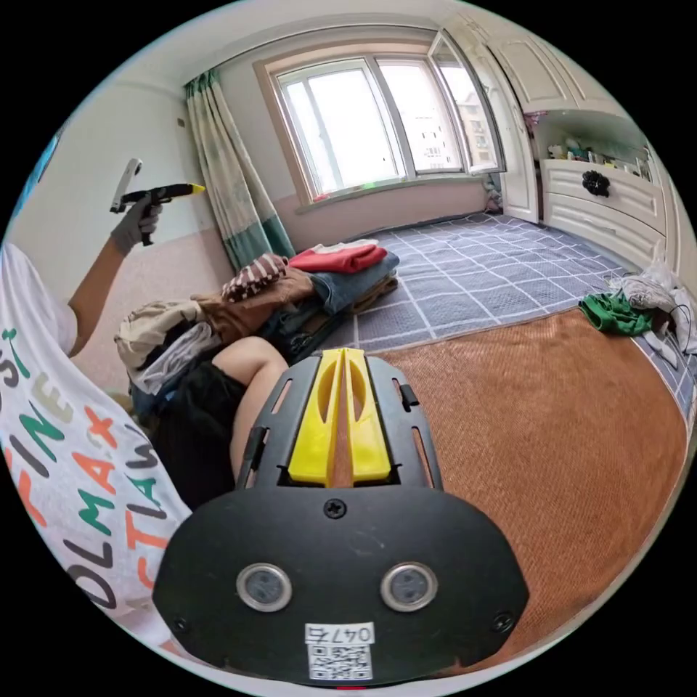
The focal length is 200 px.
Can you tell how far the point at <280, 222> is from the camera? Use centimeters.
Answer: 132.4 centimetres
How far does the point at <463, 445> lie from the point of view of this shot? Use centimeters.
Answer: 26.5 centimetres
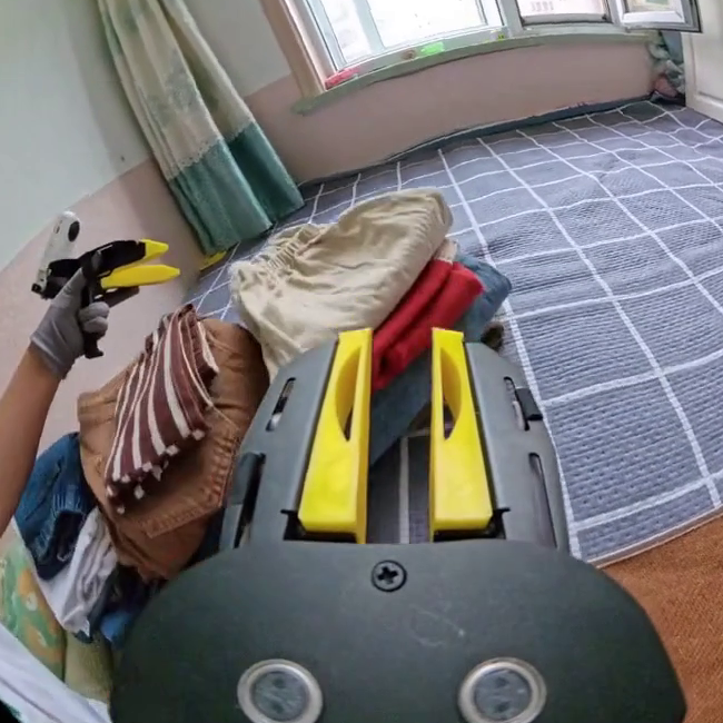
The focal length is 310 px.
Can you tell how far the point at <616, 116> is from the camera? Use centimeters.
Answer: 77.6 centimetres
How far does the point at <580, 210> lie from the point of view of this shot? Use centimeters.
Answer: 55.3 centimetres
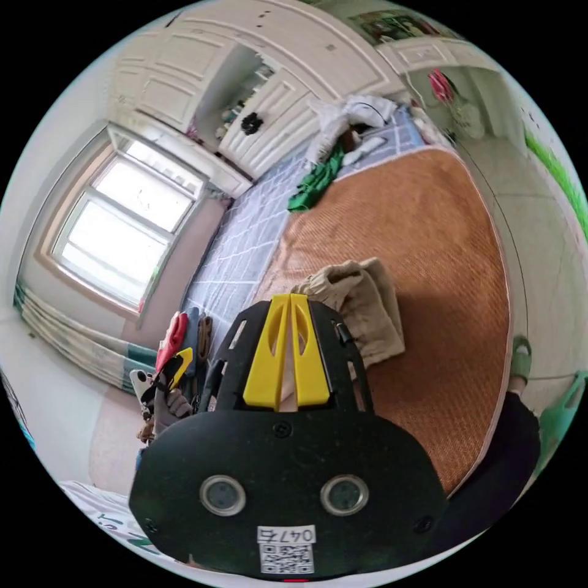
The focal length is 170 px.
Can you tell how far the point at <428, 428> is from the camera? Use centimeters.
Answer: 14.2 centimetres
How far does the point at <151, 332> lie from the point of view of this shot? Use centimeters.
Answer: 138.7 centimetres
